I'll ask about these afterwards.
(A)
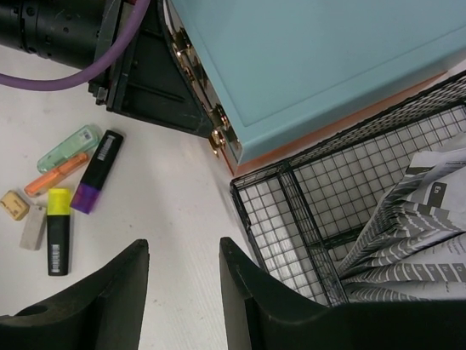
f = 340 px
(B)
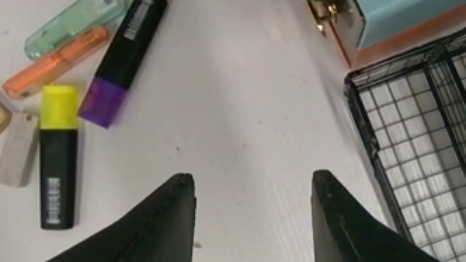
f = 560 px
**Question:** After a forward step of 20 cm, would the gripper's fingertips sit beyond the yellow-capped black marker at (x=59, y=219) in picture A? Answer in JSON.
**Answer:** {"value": true}

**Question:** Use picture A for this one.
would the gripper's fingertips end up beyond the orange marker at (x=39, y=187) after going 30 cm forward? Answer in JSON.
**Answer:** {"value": true}

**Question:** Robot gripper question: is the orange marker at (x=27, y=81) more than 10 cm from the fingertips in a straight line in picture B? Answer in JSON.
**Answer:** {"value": true}

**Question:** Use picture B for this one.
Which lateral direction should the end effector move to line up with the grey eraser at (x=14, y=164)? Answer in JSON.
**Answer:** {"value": "left"}

